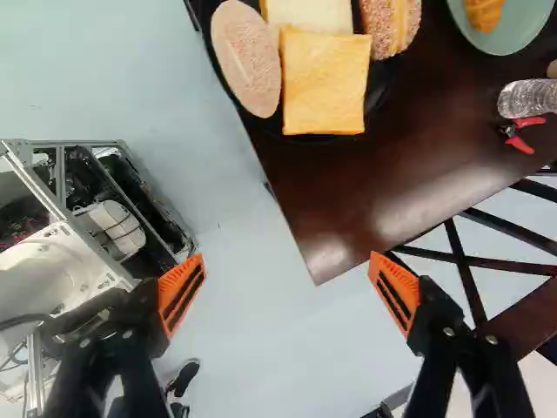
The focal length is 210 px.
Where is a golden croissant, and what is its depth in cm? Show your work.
Location: (483, 11)
Edge pixels: (466, 16), (499, 16)
Apparent span = 499 - 466 = 33 px
True span: about 4.5 cm
Depth = focal length * true span / apparent span = 210 * 4.5 / 33 = 28.6 cm
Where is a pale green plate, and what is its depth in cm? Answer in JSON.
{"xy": [511, 36], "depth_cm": 30.7}
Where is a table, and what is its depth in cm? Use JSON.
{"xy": [382, 184], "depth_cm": 35.0}
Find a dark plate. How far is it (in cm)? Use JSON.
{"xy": [380, 94], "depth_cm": 28.8}
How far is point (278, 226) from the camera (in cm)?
109.4
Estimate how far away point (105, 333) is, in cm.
10.1
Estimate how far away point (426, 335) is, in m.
0.109
